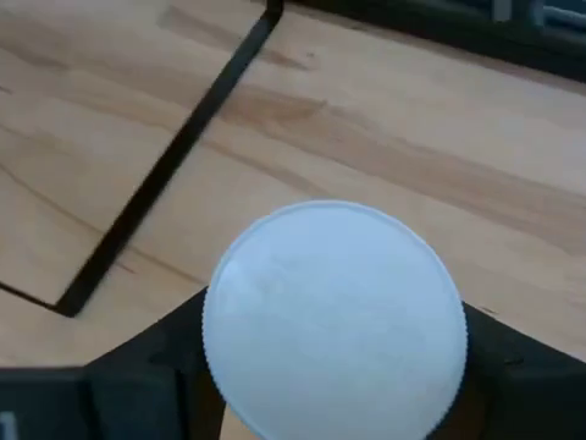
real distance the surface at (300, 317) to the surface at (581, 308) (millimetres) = 145
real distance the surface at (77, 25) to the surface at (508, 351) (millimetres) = 291
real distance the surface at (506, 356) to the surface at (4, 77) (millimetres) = 285
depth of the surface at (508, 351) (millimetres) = 64
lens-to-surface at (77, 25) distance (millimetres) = 247
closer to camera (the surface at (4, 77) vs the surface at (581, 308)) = surface at (581, 308)
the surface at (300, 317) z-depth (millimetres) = 67
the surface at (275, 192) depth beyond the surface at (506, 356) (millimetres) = 123
